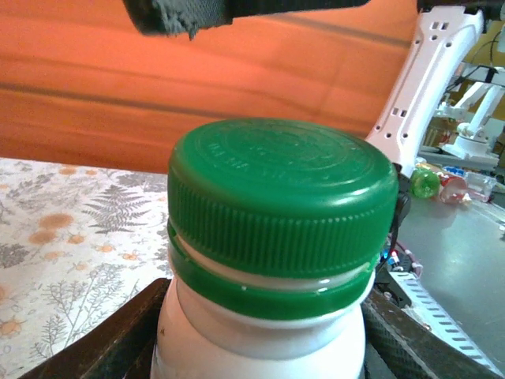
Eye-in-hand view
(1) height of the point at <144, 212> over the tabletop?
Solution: 0.0 cm
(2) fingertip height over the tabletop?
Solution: 18.6 cm
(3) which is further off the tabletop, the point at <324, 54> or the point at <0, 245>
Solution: the point at <324, 54>
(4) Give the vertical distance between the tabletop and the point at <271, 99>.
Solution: 16.9 cm
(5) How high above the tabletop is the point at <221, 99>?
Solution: 15.5 cm
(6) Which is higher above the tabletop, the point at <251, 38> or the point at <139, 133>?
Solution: the point at <251, 38>
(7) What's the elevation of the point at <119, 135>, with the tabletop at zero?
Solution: 5.5 cm
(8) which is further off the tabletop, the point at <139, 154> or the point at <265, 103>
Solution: the point at <265, 103>
